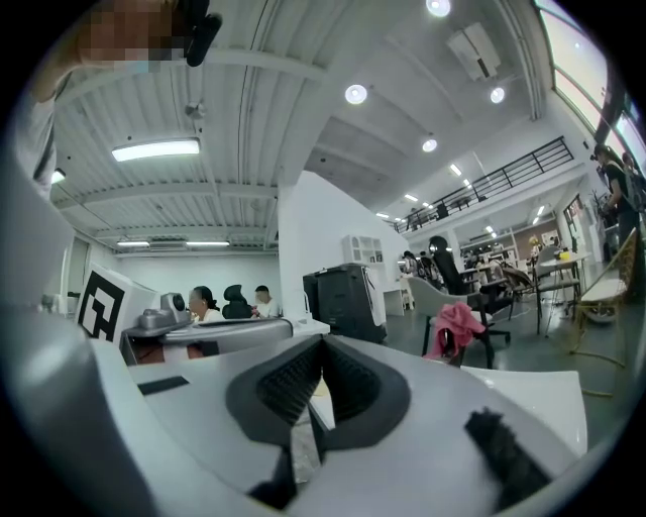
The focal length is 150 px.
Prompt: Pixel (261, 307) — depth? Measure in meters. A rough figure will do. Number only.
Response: 2.1

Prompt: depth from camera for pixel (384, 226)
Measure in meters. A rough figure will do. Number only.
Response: 4.1

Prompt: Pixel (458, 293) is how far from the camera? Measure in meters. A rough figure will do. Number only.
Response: 1.0

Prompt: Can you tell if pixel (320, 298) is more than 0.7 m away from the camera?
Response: yes

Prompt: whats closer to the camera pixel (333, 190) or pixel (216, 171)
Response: pixel (216, 171)

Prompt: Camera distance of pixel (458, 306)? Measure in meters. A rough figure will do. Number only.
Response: 0.3

